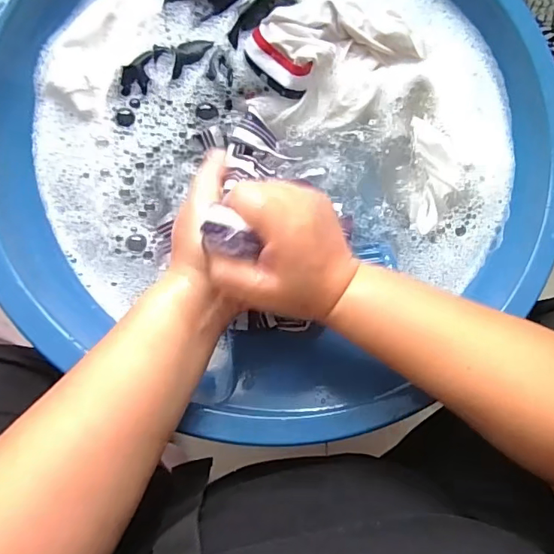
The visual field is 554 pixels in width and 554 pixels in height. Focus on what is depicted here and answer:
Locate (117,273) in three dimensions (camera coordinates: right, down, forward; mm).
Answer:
(-129, -2, 438)

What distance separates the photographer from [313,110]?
0.454 metres

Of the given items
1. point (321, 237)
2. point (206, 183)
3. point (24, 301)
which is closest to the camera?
point (321, 237)

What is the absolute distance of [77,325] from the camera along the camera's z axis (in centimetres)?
40.0

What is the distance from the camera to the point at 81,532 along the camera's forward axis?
0.283 metres

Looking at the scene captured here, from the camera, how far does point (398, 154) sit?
44.8cm

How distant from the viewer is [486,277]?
415 mm

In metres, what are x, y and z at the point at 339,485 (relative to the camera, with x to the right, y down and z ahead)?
(0.048, 0.153, 0.354)

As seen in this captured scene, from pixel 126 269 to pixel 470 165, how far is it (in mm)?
325

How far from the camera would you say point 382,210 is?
0.440m

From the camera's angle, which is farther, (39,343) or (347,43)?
(347,43)

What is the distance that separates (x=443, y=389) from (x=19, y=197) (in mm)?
360

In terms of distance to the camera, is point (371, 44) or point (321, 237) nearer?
point (321, 237)

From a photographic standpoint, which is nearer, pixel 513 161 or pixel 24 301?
pixel 24 301

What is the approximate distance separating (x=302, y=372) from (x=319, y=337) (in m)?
0.032

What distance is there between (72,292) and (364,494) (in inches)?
10.87

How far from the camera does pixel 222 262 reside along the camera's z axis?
11.86 inches

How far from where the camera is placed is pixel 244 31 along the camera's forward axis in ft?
1.493

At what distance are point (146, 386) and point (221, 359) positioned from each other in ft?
0.380

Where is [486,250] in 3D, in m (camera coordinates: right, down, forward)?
(0.201, -0.025, 0.433)

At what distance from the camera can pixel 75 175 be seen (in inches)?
17.56

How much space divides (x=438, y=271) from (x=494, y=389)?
182 millimetres

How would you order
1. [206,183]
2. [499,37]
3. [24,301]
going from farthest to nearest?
[499,37], [24,301], [206,183]
